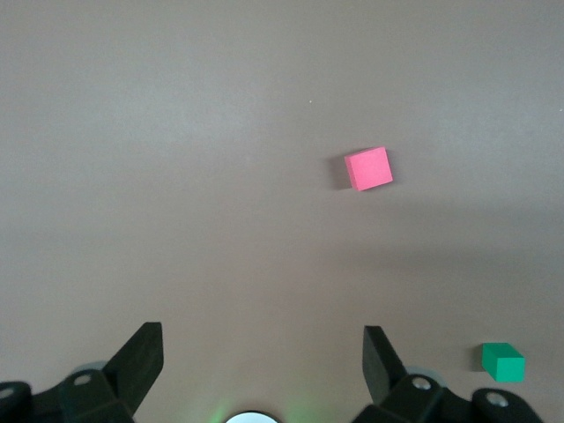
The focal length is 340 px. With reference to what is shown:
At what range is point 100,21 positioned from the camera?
0.589m

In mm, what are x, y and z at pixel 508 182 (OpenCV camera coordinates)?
(403, -59, 612)

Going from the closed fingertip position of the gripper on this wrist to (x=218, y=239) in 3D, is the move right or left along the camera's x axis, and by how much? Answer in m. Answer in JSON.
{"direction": "left", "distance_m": 0.117}

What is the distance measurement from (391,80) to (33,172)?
681 mm

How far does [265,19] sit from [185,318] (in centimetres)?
57.5

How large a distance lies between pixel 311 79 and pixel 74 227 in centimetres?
52.8

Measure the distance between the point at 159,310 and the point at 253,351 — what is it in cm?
20.7

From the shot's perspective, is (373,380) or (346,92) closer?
(373,380)

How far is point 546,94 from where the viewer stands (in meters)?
0.583

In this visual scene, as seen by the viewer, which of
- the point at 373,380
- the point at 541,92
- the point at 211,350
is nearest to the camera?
the point at 373,380

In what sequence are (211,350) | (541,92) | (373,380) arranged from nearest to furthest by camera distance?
(373,380) < (541,92) < (211,350)

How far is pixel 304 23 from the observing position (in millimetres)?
577

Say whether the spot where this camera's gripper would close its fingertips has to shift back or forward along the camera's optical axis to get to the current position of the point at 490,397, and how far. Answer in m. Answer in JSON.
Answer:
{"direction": "back", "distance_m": 0.067}

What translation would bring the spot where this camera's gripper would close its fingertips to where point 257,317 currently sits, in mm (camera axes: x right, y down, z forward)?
(-43, 141, 513)

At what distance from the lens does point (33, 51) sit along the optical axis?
1.975 ft

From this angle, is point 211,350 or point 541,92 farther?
point 211,350

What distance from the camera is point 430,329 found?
66.8cm

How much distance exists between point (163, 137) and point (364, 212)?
39.3 cm

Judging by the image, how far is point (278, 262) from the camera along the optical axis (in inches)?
25.79

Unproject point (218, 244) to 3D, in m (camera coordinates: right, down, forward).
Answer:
(-0.126, 0.056, 0.653)

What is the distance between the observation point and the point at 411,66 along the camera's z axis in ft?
1.910

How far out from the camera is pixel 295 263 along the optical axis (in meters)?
0.654

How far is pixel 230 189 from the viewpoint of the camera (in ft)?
2.079

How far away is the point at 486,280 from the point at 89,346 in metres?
0.807

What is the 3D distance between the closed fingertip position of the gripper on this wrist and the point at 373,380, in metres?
0.055

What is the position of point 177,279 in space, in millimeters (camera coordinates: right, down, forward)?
(-211, 127, 670)
